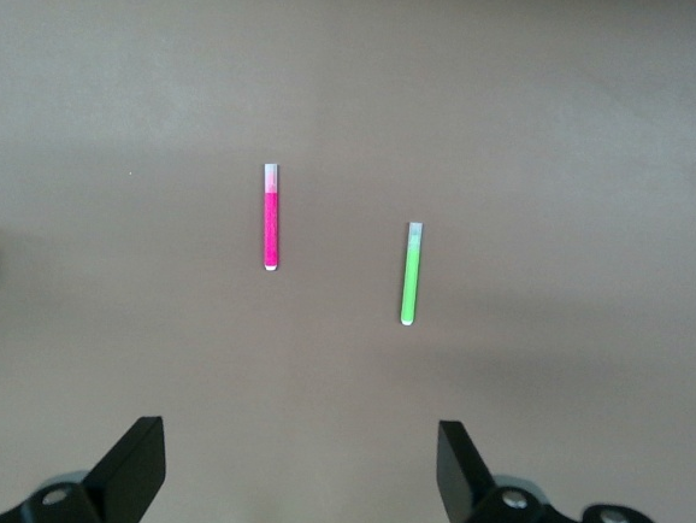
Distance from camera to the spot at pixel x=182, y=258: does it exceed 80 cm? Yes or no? No.
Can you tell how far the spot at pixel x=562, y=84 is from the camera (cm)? 56.7 cm.
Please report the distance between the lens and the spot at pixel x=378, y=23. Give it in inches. 21.7 in.
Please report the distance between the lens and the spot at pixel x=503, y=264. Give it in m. 0.604 m.
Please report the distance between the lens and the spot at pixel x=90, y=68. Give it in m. 0.554 m.
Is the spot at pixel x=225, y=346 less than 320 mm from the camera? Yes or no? No.
